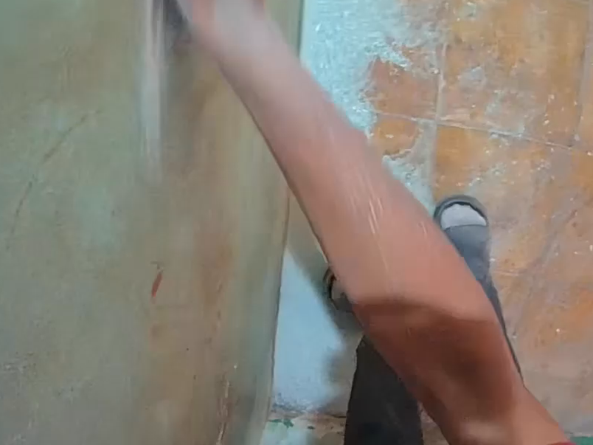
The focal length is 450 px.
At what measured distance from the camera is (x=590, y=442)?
1.071 m

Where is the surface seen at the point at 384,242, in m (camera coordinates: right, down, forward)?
(0.046, 0.010, 0.235)

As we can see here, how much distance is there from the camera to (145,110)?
0.706ft

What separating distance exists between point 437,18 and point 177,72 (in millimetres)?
692

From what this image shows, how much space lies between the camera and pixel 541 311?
972 mm

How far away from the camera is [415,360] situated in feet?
0.824

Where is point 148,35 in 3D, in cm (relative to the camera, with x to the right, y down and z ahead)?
(-7.2, -9.3, 20.3)

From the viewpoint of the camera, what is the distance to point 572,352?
39.64 inches

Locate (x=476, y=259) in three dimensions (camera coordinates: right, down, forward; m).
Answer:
(0.350, 0.070, 0.830)

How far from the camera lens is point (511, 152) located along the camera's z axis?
0.845 metres

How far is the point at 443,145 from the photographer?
85.6cm

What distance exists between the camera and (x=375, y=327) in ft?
0.839

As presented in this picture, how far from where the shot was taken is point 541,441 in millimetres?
191
